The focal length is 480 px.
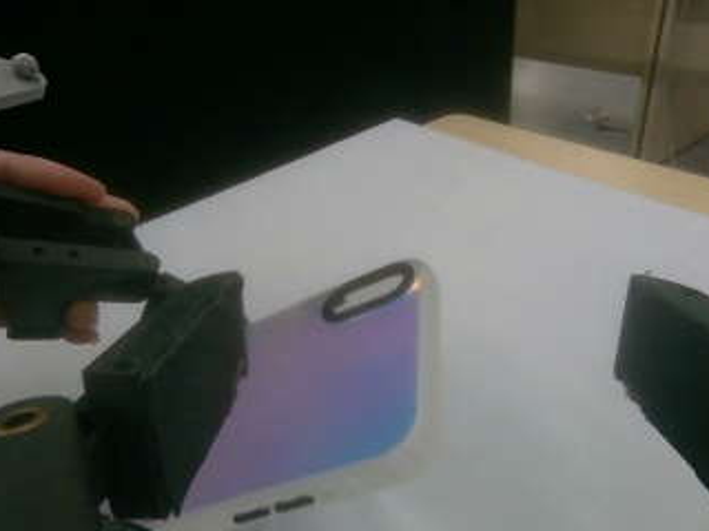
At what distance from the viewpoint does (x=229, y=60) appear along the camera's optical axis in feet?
3.521

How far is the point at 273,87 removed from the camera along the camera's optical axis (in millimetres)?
1169

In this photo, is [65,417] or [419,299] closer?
[65,417]

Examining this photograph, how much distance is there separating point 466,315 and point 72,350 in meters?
0.269

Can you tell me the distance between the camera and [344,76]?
1316mm

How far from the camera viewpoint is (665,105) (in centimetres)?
148.0

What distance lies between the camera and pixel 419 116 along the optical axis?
157.1cm

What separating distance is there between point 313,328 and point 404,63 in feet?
4.745

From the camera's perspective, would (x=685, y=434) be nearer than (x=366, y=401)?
Yes

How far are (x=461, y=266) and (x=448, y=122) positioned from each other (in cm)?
32.9

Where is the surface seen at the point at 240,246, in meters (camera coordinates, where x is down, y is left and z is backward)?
(-0.016, 0.095, -0.414)

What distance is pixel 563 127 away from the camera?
1994mm

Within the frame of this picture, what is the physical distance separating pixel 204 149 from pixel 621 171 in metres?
0.874

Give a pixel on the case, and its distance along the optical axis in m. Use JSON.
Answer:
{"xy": [346, 383], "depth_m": 0.126}

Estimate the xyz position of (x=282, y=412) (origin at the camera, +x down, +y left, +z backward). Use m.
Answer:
(0.041, 0.020, -0.136)

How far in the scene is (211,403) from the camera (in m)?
0.083

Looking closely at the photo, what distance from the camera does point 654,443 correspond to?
0.209 meters

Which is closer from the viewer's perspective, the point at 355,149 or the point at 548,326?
the point at 548,326
